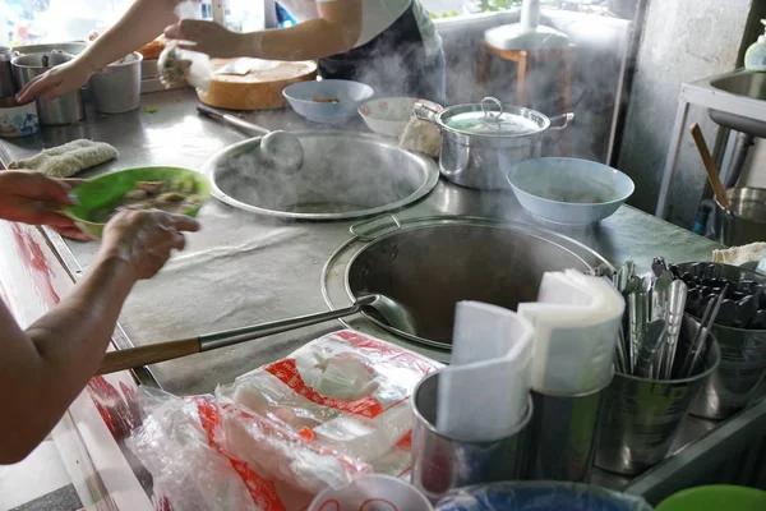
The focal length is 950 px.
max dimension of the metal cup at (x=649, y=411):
0.20 m
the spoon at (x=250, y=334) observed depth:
1.27 m
